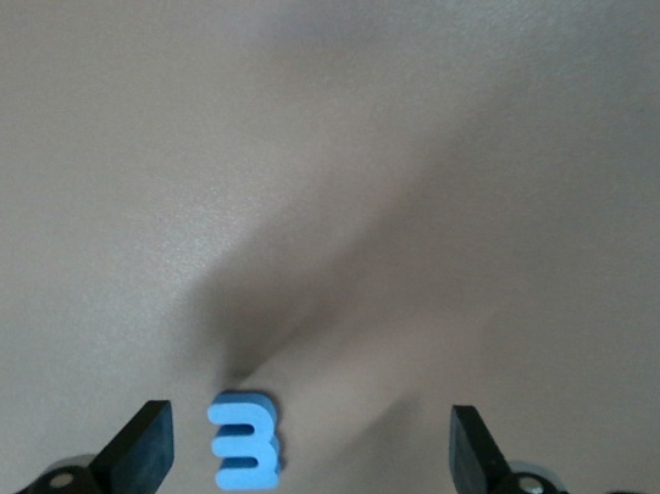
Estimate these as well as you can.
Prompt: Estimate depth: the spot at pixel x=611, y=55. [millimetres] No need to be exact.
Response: 153 mm

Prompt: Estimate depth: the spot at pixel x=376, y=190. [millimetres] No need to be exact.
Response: 164 mm

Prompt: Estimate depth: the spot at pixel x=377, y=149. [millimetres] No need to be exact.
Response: 161 mm

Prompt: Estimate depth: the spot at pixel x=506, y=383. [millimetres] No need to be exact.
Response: 176 mm

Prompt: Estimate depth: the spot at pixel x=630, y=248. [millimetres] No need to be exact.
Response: 165 mm

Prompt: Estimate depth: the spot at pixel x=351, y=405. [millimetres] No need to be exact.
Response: 180 mm

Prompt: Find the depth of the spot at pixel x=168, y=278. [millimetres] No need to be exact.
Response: 173 mm

